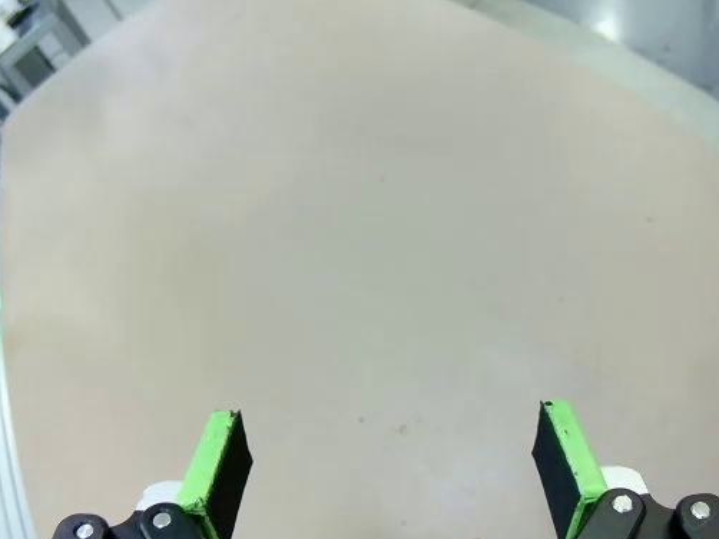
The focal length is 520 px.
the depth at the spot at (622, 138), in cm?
35.6 cm
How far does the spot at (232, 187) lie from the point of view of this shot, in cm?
45.6 cm
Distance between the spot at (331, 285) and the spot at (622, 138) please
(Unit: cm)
24.7 cm
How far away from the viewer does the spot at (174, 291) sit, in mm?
409 mm
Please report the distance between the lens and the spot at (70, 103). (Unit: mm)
700 mm
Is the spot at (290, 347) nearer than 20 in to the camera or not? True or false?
true
